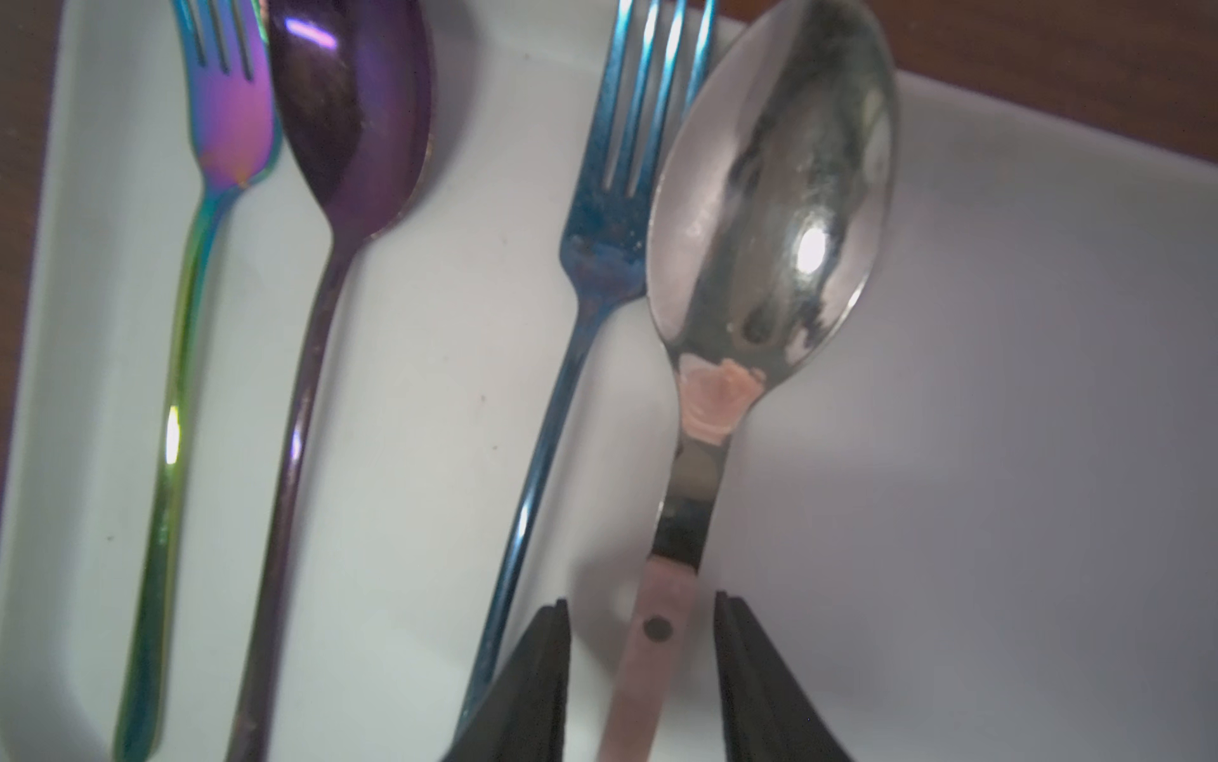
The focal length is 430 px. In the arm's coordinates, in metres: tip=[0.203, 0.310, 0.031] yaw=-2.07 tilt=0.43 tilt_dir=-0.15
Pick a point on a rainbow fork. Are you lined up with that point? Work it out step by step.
Rainbow fork: at (223, 125)
Spot straight below the gripper: (628, 626)
Offset right in the picture ≈ -0.095 m
Offset up in the picture ≈ 0.105 m
Picture right, in the arm's axes = (cos(yaw), sin(yaw)) = (cos(-2.07), sin(-2.07)) = (-0.479, -0.878)
Picture up, in the arm's axes = (-sin(yaw), cos(yaw)) = (0.878, -0.479)
Move = offset right × picture right + offset up × picture up = -0.095 × (-0.479, -0.878) + 0.105 × (0.878, -0.479) = (0.138, 0.033) m
Goal = tip + move = (0.203, 0.310) + (0.138, 0.033) = (0.341, 0.343) m
Distance to move = √(0.138² + 0.033²) = 0.142 m
Lined up (within 0.02 m)? 0.142 ≥ 0.02, so no
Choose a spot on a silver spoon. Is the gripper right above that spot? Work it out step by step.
Silver spoon: at (772, 217)
Spot straight below the gripper: (628, 626)
Offset right in the picture ≈ 0.027 m
Offset up in the picture ≈ 0.080 m
Picture right, in the arm's axes = (cos(yaw), sin(yaw)) = (cos(-2.07), sin(-2.07)) = (-0.479, -0.878)
Picture up, in the arm's axes = (-sin(yaw), cos(yaw)) = (0.878, -0.479)
Move = offset right × picture right + offset up × picture up = 0.027 × (-0.479, -0.878) + 0.080 × (0.878, -0.479) = (0.057, -0.062) m
Goal = tip + move = (0.203, 0.310) + (0.057, -0.062) = (0.260, 0.248) m
Distance to move = √(0.057² + (-0.062)²) = 0.084 m
Lined up (within 0.02 m)? 0.084 ≥ 0.02, so no
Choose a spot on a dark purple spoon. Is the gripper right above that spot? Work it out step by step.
Dark purple spoon: at (350, 131)
Spot straight below the gripper: (628, 626)
Offset right in the picture ≈ -0.057 m
Offset up in the picture ≈ 0.099 m
Picture right, in the arm's axes = (cos(yaw), sin(yaw)) = (cos(-2.07), sin(-2.07)) = (-0.479, -0.878)
Picture up, in the arm's axes = (-sin(yaw), cos(yaw)) = (0.878, -0.479)
Move = offset right × picture right + offset up × picture up = -0.057 × (-0.479, -0.878) + 0.099 × (0.878, -0.479) = (0.114, 0.003) m
Goal = tip + move = (0.203, 0.310) + (0.114, 0.003) = (0.317, 0.313) m
Distance to move = √(0.114² + 0.003²) = 0.114 m
Lined up (within 0.02 m)? 0.114 ≥ 0.02, so no
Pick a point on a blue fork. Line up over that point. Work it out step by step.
Blue fork: at (613, 217)
Spot straight below the gripper: (628, 626)
Offset right in the picture ≈ -0.003 m
Offset up in the picture ≈ 0.084 m
Picture right, in the arm's axes = (cos(yaw), sin(yaw)) = (cos(-2.07), sin(-2.07)) = (-0.479, -0.878)
Picture up, in the arm's axes = (-sin(yaw), cos(yaw)) = (0.878, -0.479)
Move = offset right × picture right + offset up × picture up = -0.003 × (-0.479, -0.878) + 0.084 × (0.878, -0.479) = (0.075, -0.038) m
Goal = tip + move = (0.203, 0.310) + (0.075, -0.038) = (0.278, 0.272) m
Distance to move = √(0.075² + (-0.038)²) = 0.084 m
Already lined up (within 0.02 m)? 0.084 ≥ 0.02, so no
